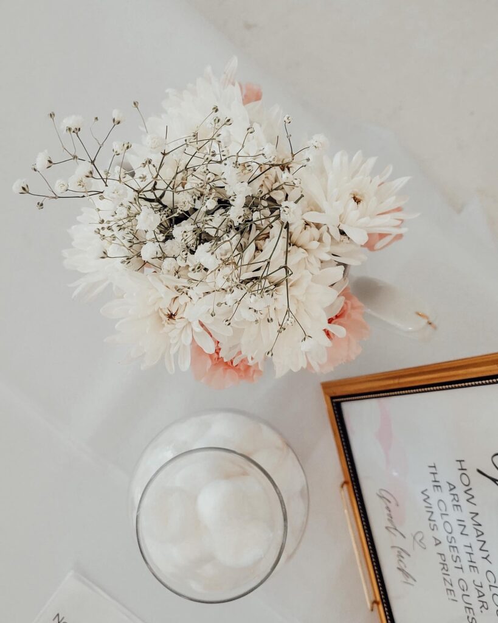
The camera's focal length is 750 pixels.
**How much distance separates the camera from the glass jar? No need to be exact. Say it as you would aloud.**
fifty-seven centimetres

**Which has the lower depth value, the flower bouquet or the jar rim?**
the flower bouquet

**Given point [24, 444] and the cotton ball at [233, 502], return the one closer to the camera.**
the cotton ball at [233, 502]

